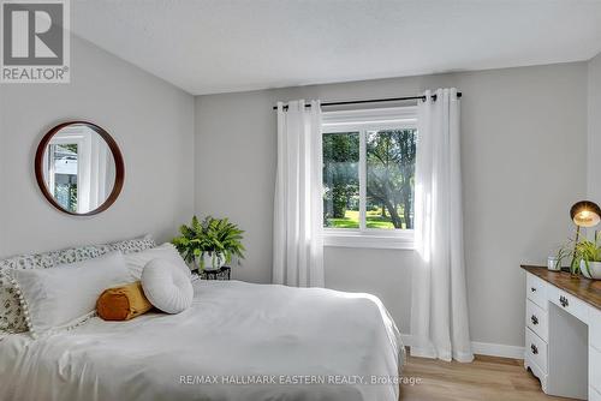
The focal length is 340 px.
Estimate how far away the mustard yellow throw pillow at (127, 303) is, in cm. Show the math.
Endpoints: (95, 312), (147, 299)
Actual span: about 32.4 cm
Apparent span = sqrt((147 - 95)^2 + (312 - 299)^2) = 54 px
Distance = focal length * actual span / apparent span = 340 * 32.4 / 54 = 204.0 cm
